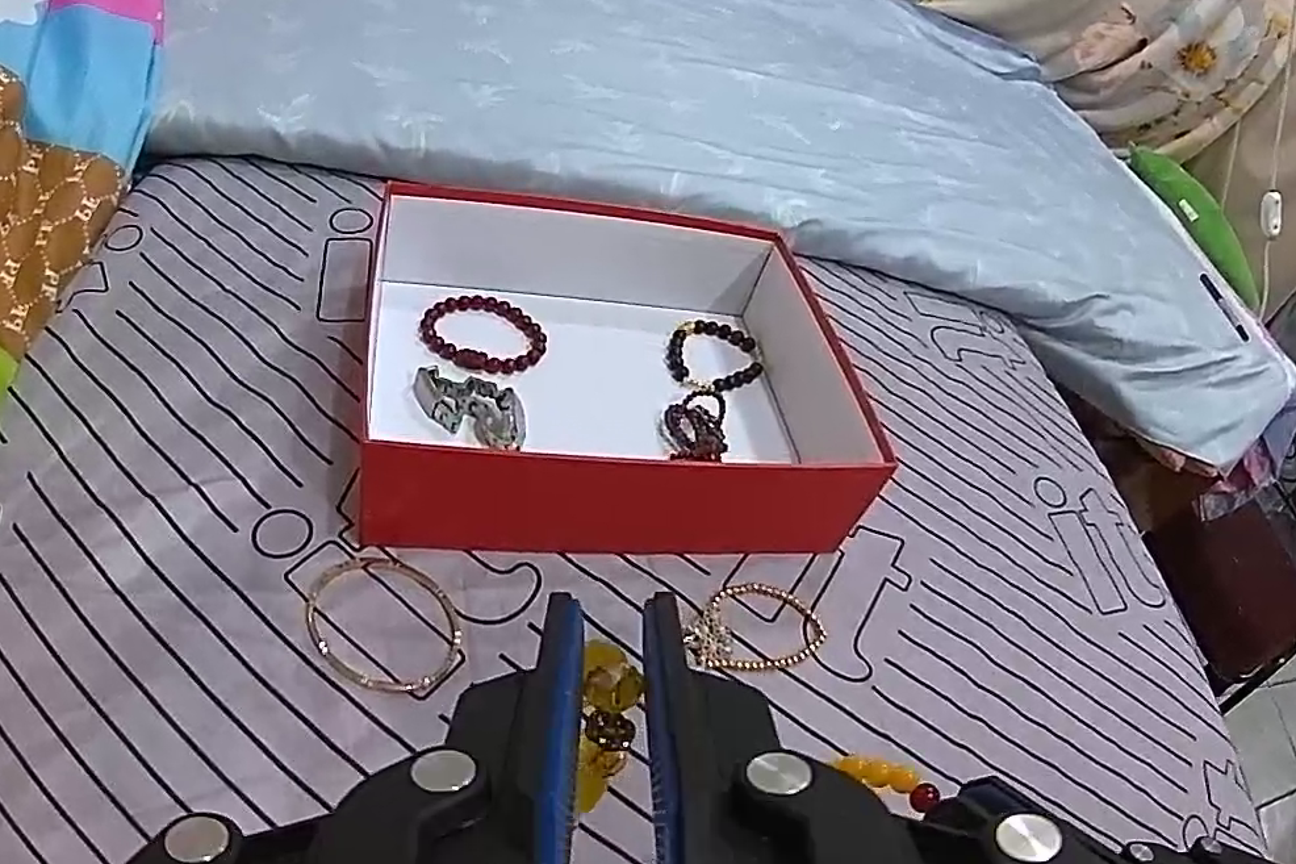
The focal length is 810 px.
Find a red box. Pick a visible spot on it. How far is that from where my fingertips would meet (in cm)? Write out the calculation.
Where the fingertips would meet: pixel (608, 616), depth ≈ 13.1 cm
Red box: pixel (606, 276), depth ≈ 46.8 cm
Ahead = object depth − fingertip depth = 46.8 − 13.1 = 33.7 cm
Right of the fingertips ≈ -0.1 cm
Down from the fingertips ≈ -11.0 cm
Distance = √(ahead² + right² + down²) = √(33.7² + (-0.1)² + (-11.0)²) = 35.4 cm
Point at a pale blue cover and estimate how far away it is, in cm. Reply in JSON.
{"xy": [401, 28], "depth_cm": 62.0}
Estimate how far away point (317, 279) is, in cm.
42.9
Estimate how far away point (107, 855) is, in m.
0.203
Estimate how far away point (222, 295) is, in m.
0.400
